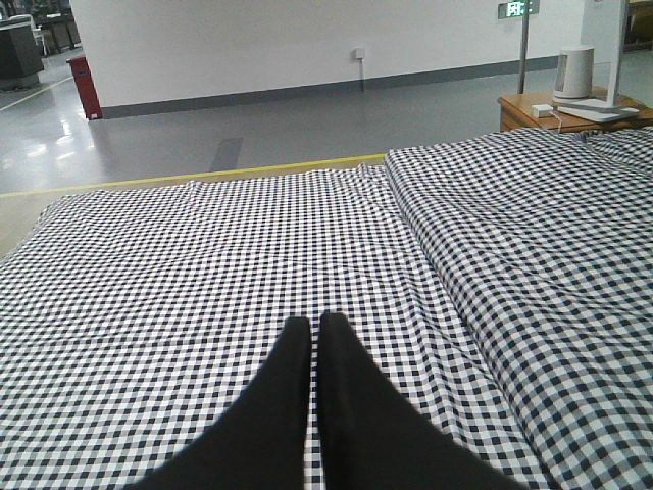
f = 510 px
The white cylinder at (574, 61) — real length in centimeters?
18

